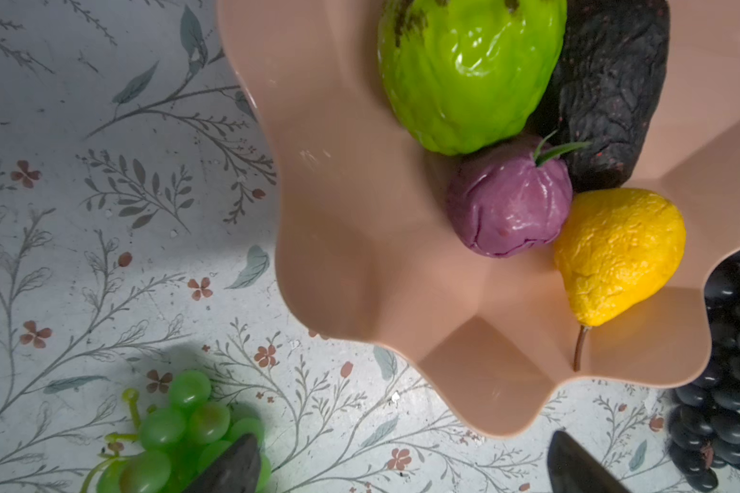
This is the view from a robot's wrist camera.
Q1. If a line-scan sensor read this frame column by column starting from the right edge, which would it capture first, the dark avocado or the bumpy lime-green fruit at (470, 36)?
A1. the dark avocado

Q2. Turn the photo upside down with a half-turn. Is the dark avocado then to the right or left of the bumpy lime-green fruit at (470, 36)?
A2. left

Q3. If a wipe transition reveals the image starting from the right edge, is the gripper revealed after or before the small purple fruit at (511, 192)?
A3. after

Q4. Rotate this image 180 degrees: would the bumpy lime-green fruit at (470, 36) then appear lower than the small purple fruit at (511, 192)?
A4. yes

